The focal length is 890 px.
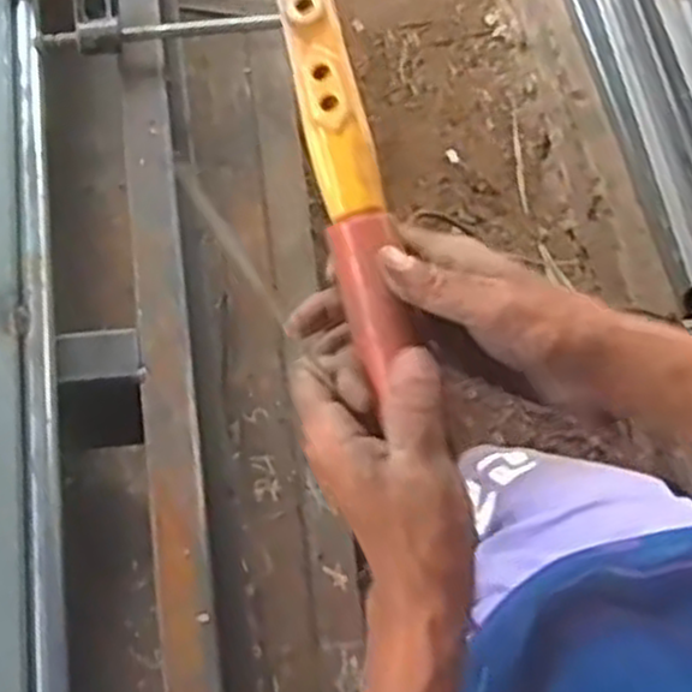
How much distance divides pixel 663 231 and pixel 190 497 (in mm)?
1119

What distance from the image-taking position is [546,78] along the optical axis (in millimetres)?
1681

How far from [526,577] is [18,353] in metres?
0.397

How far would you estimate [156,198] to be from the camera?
68.0cm

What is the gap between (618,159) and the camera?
62.24 inches

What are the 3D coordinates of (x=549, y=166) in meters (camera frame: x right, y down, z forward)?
(0.364, -0.341, 1.724)

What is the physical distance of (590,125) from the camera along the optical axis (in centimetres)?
160.3

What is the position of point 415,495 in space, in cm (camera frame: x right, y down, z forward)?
(2.7, 6.4, 42.1)

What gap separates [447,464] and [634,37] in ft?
4.159

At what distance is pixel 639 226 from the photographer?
1.561 metres

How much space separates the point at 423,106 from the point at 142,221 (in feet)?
3.929

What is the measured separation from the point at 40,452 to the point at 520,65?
57.31 inches

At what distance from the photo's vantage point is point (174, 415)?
0.642 meters

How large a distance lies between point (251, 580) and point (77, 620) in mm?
146

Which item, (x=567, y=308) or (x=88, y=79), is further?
(x=88, y=79)

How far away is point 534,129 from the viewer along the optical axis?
1754mm

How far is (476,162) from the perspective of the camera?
1737mm

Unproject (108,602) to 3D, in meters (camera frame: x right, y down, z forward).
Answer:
(-0.193, 0.203, 0.726)

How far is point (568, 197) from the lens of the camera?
1694 mm
